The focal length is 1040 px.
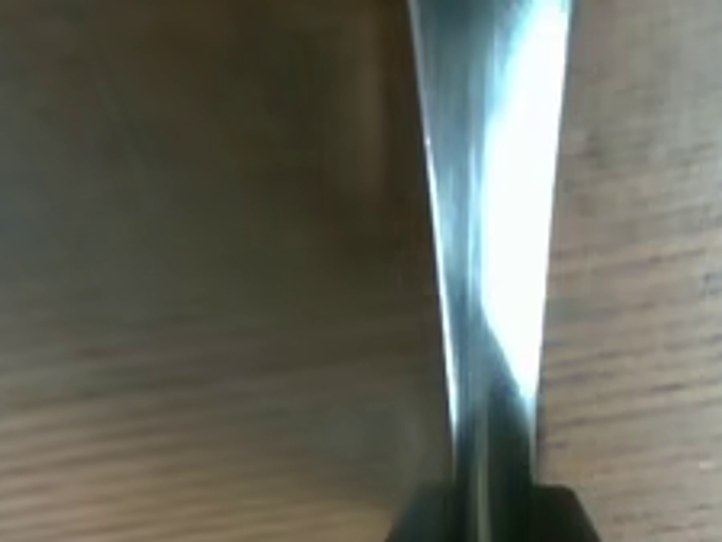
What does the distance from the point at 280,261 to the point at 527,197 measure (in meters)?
0.020

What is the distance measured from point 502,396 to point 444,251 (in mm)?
16

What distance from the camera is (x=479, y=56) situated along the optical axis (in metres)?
0.071

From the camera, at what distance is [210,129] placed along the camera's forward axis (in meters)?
0.077

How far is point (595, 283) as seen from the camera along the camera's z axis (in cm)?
8.4

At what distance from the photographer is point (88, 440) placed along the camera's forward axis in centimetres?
10.0

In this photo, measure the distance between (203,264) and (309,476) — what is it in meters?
0.027

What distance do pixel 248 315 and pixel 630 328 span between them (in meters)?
0.032

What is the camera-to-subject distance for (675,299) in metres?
0.085

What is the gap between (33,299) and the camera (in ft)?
0.292

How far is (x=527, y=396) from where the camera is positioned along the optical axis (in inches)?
3.60

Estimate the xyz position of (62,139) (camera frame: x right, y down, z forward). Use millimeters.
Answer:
(-21, -10, 78)

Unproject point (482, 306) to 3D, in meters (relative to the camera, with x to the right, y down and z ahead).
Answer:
(0.010, 0.003, 0.086)

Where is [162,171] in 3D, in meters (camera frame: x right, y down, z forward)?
(-0.014, -0.008, 0.079)

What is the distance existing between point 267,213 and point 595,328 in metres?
0.029

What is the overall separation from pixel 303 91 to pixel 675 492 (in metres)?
0.056

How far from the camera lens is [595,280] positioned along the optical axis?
84 millimetres

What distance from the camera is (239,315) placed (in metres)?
0.089
